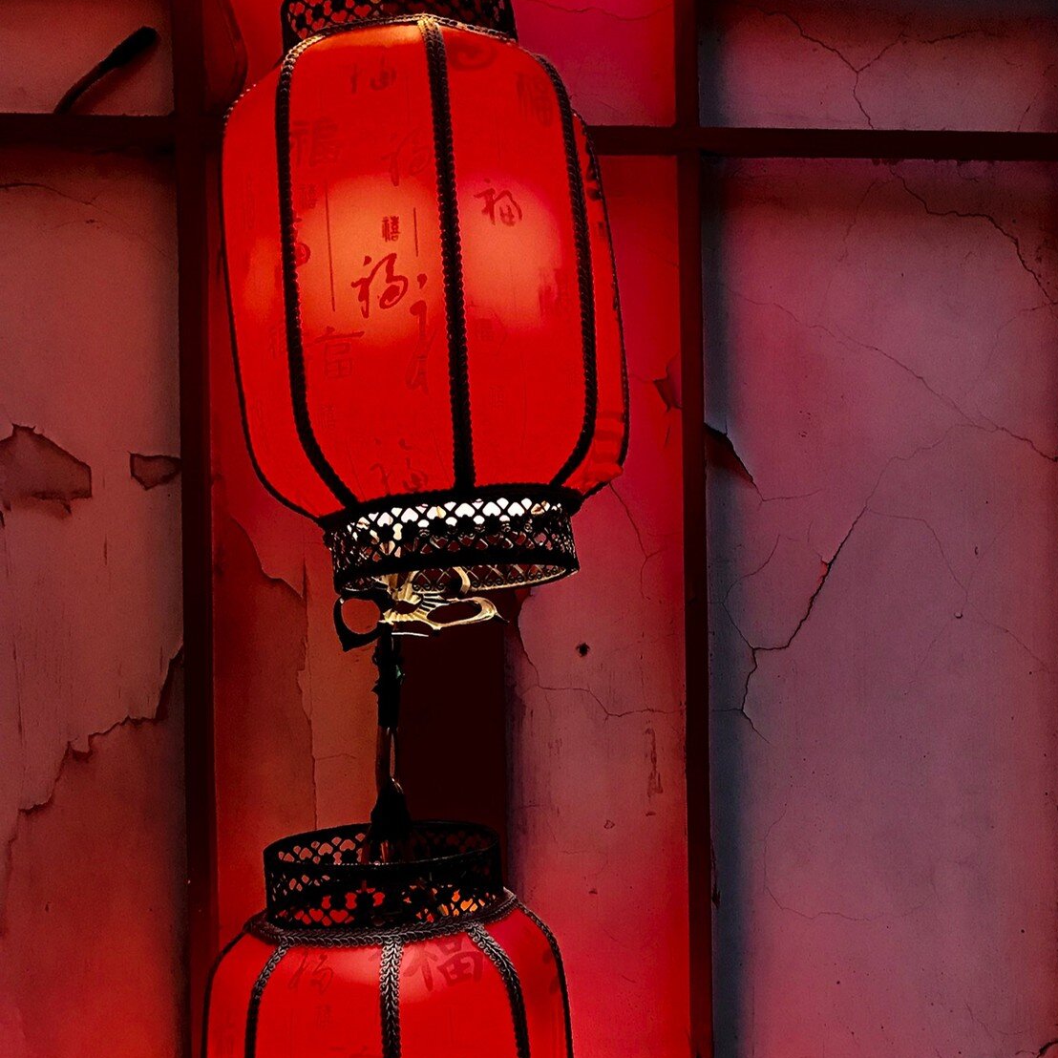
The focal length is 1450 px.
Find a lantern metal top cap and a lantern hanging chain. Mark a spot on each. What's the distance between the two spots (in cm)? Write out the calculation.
Lantern metal top cap: at (380, 881), depth: about 89.8 cm
Lantern hanging chain: at (387, 749), depth: about 96.3 cm
Gap across the image: about 7.9 cm
Depth gap = 96.3 - 89.8 = 6.5 cm
Straight-line distance = sqrt(gap across the image^2 + depth gap^2) = sqrt(7.9^2 + 6.5^2) = 10.2 cm
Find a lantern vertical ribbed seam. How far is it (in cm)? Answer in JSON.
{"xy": [451, 257], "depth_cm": 81.3}
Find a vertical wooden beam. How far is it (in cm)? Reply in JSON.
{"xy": [200, 625], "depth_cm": 113.4}
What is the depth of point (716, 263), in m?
1.193
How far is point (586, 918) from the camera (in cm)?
119.3
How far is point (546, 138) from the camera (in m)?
0.852
